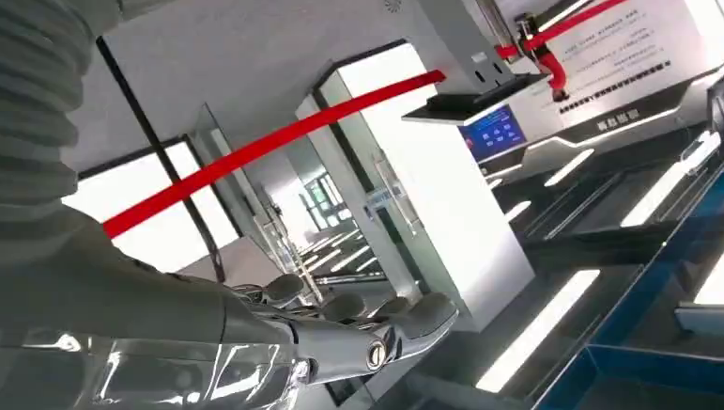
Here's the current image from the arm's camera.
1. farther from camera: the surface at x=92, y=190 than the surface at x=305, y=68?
no
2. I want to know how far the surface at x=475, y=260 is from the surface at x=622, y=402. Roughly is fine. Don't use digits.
one hundred seventy-nine centimetres
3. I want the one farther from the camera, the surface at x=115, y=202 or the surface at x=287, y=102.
the surface at x=287, y=102
